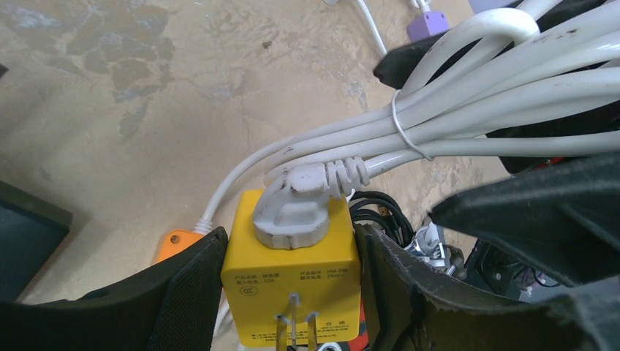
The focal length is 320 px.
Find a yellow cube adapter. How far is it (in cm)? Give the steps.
Location: (291, 288)
Edge pixels: (223, 268), (360, 271)
Size in the image = √((360 - 223)² + (271 - 268)²) = 137 px
Real size ≈ 5.4 cm
Depth = focal length × real size / size in the image = 320 × 5.4 / 137 = 12.6 cm
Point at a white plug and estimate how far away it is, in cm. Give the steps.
Location: (291, 215)
Edge pixels: (267, 246), (338, 160)
Size in the image = √((338 - 267)² + (246 - 160)²) = 112 px
Real size ≈ 4.4 cm
Depth = focal length × real size / size in the image = 320 × 4.4 / 112 = 12.6 cm
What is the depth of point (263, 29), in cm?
31.1
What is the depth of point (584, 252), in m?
0.12
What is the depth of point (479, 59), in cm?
10.3
